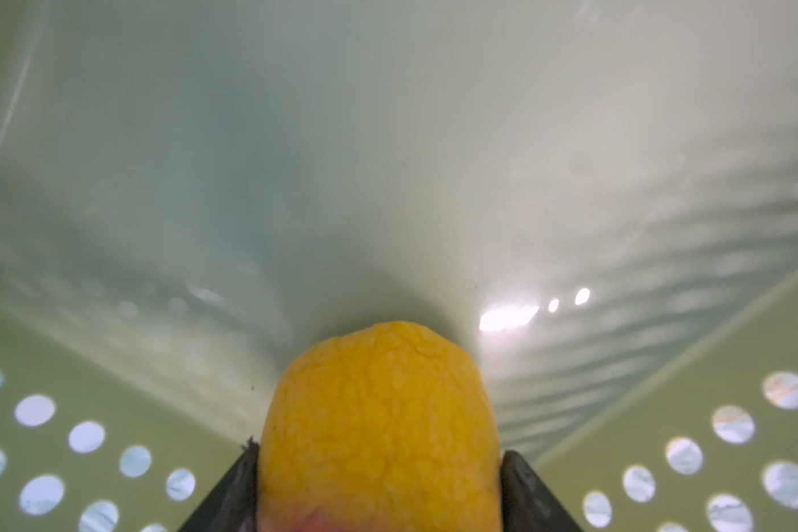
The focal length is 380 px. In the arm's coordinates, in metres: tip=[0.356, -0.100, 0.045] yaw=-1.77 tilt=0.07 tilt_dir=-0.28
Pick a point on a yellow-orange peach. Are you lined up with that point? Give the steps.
Yellow-orange peach: pixel (379, 465)
Spot straight below the gripper: (373, 471)
Gap right in the image ≈ 0.001 m
Gap up in the image ≈ 0.016 m
Image right, in the arm's axes = (cos(yaw), sin(yaw)) = (cos(-1.77), sin(-1.77)) = (-0.198, -0.980)
Image up, in the arm's axes = (-sin(yaw), cos(yaw)) = (0.980, -0.198)
Move = gap right · image right + gap up · image up = 0.001 · (-0.198, -0.980) + 0.016 · (0.980, -0.198) = (0.015, -0.004) m
Target = tip + move = (0.356, -0.100) + (0.015, -0.004) = (0.371, -0.104) m
Length of the move = √(0.015² + (-0.004)²) = 0.016 m
Lined up (within 0.02 m)? 0.016 < 0.02, so yes
